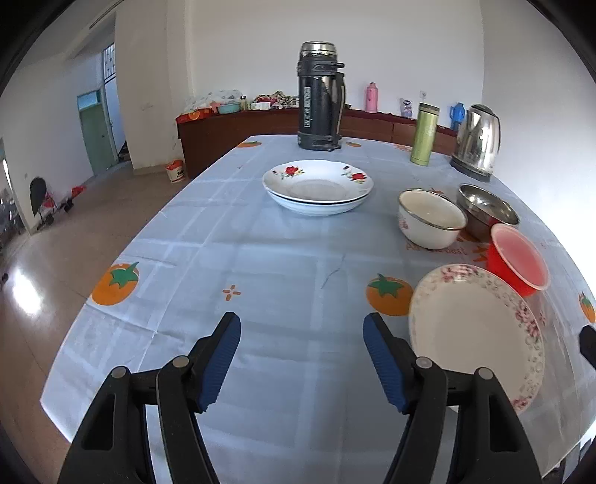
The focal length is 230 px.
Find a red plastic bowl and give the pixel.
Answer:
(517, 260)

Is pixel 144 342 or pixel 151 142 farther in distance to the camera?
pixel 151 142

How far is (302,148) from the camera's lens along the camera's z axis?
0.624 metres

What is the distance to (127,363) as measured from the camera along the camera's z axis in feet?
0.516

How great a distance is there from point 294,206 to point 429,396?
11.25 inches

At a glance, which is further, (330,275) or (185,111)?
(185,111)

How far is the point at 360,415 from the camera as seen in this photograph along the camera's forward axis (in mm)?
138

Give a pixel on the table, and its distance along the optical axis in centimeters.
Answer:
(260,268), 25.5 centimeters

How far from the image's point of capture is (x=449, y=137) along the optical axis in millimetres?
1765

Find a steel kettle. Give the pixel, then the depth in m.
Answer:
(476,141), 0.490 m

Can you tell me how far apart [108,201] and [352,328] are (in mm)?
3704

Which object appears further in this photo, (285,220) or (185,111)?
(185,111)

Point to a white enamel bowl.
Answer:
(430, 220)

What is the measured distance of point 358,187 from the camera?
36.5 cm

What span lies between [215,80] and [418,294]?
124.19 inches

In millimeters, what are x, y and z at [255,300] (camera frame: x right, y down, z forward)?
(-44, 44, 222)

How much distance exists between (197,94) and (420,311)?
331.5 centimetres

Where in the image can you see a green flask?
[425,134]

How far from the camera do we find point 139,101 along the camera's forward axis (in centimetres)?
222.4

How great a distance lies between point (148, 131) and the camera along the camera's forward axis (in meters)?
2.574

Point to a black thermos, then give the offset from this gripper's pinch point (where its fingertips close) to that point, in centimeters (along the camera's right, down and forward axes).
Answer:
(320, 100), offset (5.4, -45.4, 37.9)

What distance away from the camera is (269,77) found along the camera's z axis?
2.036 metres

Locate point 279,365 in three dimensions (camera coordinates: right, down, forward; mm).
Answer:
(-17, 89, 172)
